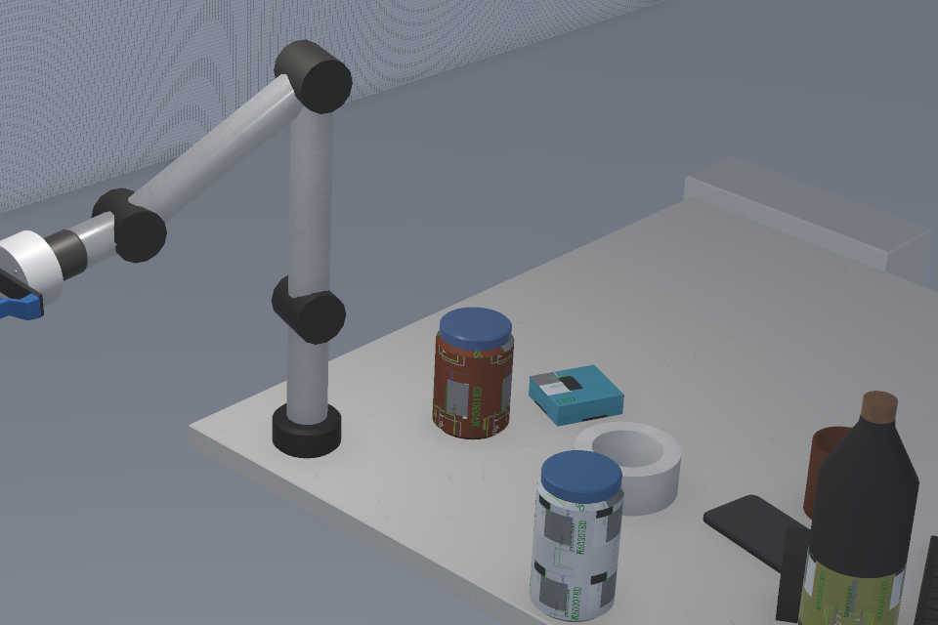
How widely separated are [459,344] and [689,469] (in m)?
0.284

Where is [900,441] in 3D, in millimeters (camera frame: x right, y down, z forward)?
(375, 113, 1936)

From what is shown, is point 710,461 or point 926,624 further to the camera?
point 710,461

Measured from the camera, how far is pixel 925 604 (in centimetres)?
217.4

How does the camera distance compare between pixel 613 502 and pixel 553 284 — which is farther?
pixel 553 284

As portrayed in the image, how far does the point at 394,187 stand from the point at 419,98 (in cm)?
57.0

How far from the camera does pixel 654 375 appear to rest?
8.511 ft

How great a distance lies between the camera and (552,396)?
97.77 inches

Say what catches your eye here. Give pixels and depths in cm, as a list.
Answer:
- box (575, 395): 249.0 cm

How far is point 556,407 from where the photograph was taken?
2.471 m

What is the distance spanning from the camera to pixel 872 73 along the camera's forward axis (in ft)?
19.674

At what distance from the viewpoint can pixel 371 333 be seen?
4.534 meters

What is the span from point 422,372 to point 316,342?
0.879 ft

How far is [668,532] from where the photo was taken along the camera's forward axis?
2.294m

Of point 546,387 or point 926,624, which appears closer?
point 926,624

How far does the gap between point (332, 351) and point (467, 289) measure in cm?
40.4

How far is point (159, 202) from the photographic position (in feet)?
7.334

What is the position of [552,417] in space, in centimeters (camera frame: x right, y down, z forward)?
(9.3, 11.7, 248.5)
